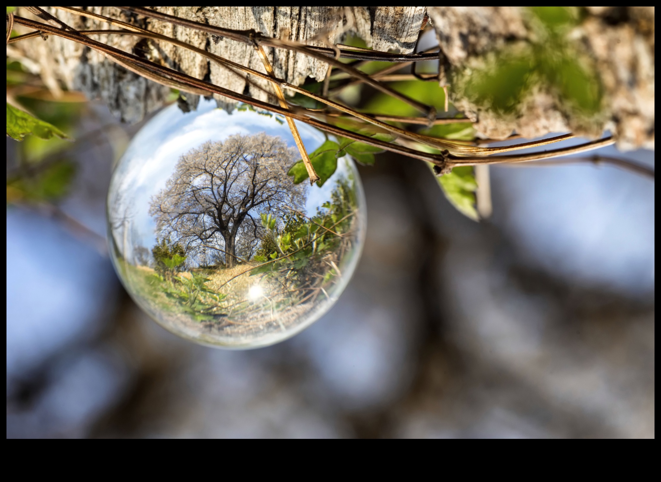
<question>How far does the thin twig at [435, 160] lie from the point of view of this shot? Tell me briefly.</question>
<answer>Somewhere near 6.1 in.</answer>
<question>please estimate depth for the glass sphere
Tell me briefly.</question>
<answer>Looks like 5.9 in.</answer>
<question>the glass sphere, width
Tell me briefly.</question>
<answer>It measures about 3.1 in.</answer>
